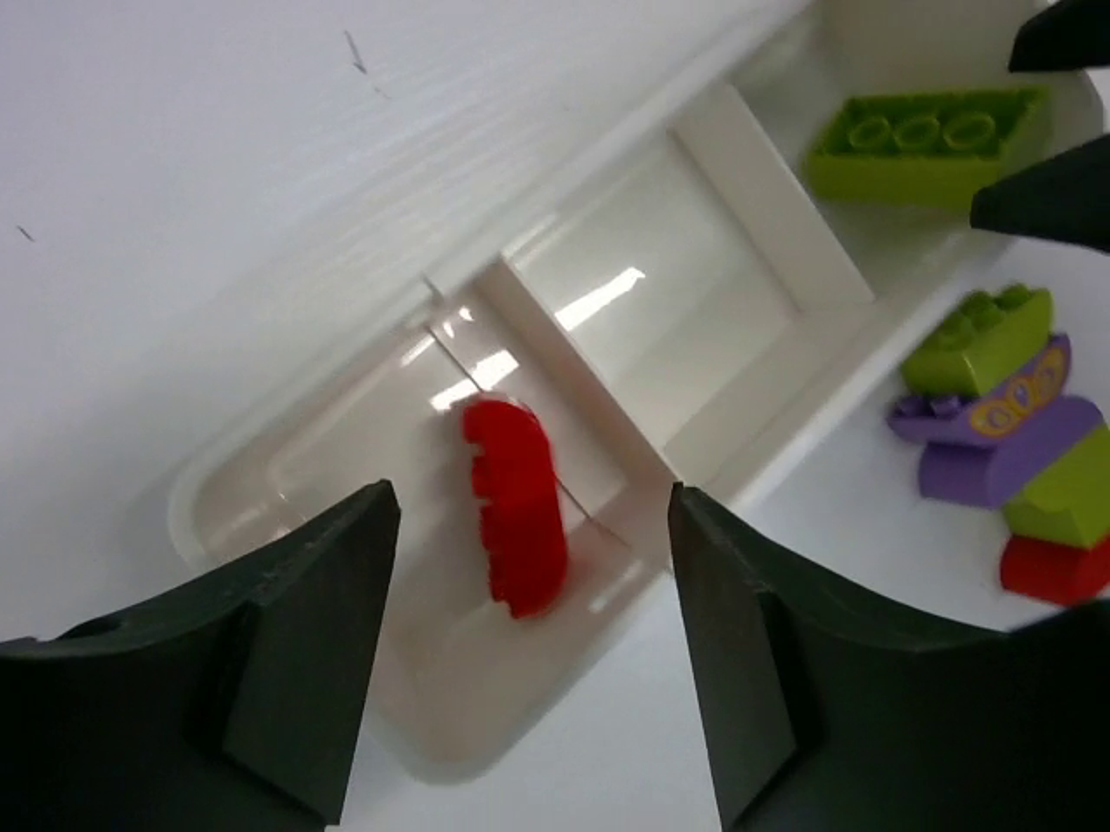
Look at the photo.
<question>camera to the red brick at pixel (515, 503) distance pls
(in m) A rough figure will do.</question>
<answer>approximately 0.19 m</answer>
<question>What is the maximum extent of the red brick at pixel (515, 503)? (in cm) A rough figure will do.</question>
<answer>approximately 6 cm</answer>
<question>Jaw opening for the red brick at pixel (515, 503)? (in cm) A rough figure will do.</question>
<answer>approximately 2 cm</answer>
